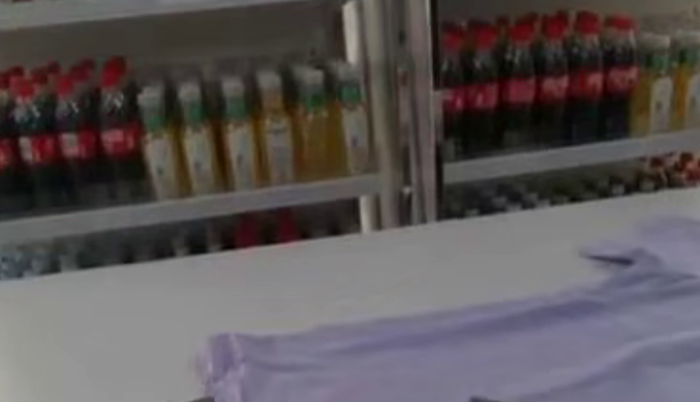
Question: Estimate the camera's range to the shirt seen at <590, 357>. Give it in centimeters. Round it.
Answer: It's 42 cm away.

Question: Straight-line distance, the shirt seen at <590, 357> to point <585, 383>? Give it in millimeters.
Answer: approx 36 mm

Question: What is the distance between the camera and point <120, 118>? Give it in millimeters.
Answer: Roughly 1105 mm.

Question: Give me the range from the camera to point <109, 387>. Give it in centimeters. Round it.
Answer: About 41 cm from the camera.

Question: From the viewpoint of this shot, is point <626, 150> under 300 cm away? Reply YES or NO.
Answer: YES

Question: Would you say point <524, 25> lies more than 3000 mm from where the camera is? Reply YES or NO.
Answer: NO

